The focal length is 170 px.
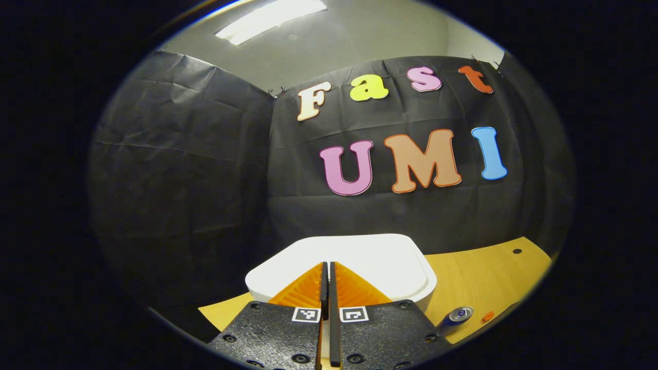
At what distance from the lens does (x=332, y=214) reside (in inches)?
33.72

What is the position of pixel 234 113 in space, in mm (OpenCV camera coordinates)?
(-548, -481, 736)

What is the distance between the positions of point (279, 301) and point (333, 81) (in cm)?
118.0

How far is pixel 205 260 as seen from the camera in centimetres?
50.5

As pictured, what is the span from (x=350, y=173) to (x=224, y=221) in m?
0.693

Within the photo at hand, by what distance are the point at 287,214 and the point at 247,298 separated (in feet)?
2.152

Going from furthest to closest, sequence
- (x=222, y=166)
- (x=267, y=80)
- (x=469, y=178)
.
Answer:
(x=267, y=80)
(x=222, y=166)
(x=469, y=178)

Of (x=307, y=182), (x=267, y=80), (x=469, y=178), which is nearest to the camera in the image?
(x=469, y=178)

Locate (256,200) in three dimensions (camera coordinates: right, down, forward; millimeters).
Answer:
(-441, 93, 915)

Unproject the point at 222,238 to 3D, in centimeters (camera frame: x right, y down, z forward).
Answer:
(-52.1, 28.9, 63.5)

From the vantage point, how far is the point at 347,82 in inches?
32.23

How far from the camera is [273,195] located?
1.040 meters

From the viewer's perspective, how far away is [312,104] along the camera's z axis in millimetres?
930

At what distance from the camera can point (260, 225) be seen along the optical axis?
0.923 m

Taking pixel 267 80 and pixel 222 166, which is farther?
pixel 267 80

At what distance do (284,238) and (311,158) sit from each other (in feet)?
2.048

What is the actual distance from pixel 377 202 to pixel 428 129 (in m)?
0.472

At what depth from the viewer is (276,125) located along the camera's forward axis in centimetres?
105.6

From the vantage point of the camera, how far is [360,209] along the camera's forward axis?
0.781 meters

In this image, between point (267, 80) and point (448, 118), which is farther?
point (267, 80)

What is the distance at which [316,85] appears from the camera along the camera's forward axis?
0.928 m

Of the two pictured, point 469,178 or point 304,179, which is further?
point 304,179

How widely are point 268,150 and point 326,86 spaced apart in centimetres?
64.1
